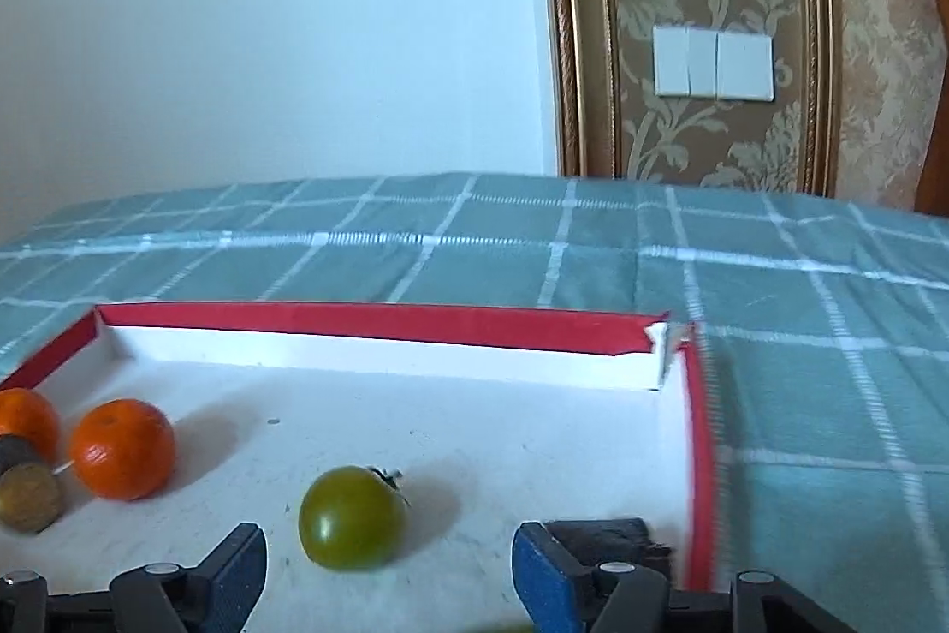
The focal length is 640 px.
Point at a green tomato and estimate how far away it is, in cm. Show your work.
Location: (351, 522)
Endpoints: (299, 518), (406, 518)
Apparent size = 406 - 299 = 107 px
Actual size ≈ 3.4 cm
Depth = focal length · actual size / apparent size = 640 · 3.4 / 107 = 20.3 cm
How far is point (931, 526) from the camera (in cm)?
17.8
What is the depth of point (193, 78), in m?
0.802
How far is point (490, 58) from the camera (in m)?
0.767
